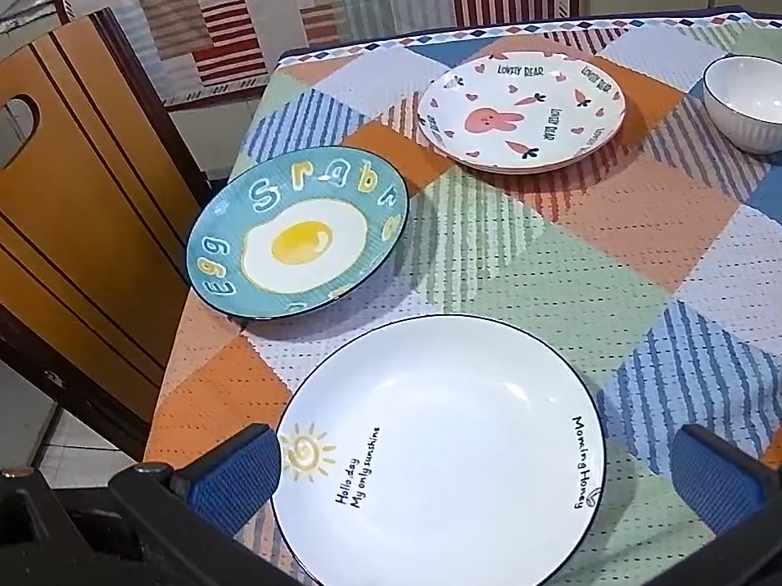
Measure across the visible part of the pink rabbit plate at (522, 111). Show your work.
Physical size ≈ 19.8 cm
Edges: (419, 107), (625, 115)
Size in the image = √((625 - 419)² + (115 - 107)²) = 206 px
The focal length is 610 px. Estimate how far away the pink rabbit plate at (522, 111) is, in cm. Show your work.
Distance from the camera = focal length × physical size / size in the image = 610 × 19.8 / 206 = 58.6 cm
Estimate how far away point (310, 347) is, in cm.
44.6
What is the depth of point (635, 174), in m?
0.528
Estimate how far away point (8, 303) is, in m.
0.458
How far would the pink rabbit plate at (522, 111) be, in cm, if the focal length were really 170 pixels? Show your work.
Distance from the camera = focal length × physical size / size in the image = 170 × 19.8 / 206 = 16.3 cm
